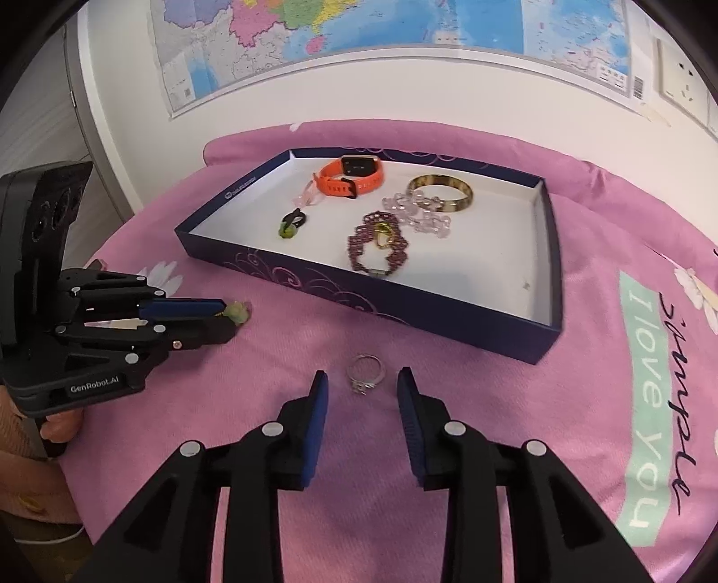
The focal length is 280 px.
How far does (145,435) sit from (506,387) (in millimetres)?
208

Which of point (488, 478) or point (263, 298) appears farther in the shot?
point (263, 298)

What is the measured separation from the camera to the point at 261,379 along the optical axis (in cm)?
13.8

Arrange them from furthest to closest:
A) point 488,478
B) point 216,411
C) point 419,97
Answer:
point 419,97, point 216,411, point 488,478

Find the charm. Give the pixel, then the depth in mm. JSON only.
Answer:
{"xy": [238, 311], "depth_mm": 160}

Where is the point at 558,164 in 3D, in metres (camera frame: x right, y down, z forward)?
(0.226, -0.167, 0.222)

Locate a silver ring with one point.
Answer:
(365,373)

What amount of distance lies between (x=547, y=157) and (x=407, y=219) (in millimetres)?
209

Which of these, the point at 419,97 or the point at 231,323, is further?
the point at 419,97

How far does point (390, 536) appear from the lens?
0.084m

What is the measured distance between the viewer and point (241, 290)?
0.605 ft

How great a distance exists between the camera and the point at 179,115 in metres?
0.452

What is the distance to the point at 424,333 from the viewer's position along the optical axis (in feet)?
0.475

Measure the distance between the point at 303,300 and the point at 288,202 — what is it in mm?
139

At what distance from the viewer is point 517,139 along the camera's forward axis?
0.241 meters

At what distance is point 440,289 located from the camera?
6.39 inches

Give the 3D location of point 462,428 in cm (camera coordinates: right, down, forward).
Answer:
(3.0, 3.6, 7.3)

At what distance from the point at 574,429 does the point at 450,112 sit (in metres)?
0.350

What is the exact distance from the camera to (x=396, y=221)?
0.198 m
